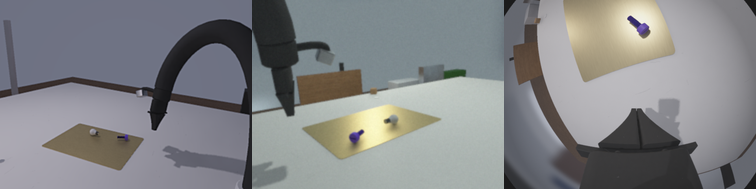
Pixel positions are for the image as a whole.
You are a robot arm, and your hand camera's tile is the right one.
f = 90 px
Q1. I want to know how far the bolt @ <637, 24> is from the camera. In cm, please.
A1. 13.0 centimeters or so.

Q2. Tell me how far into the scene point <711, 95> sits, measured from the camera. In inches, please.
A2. It's roughly 6.2 inches from the lens.

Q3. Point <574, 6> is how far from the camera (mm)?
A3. Around 138 millimeters.

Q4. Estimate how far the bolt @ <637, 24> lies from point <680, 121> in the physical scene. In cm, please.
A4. They're about 23.7 centimeters apart.

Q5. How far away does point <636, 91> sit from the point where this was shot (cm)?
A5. Approximately 20.2 centimeters.

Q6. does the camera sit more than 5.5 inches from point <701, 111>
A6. Yes

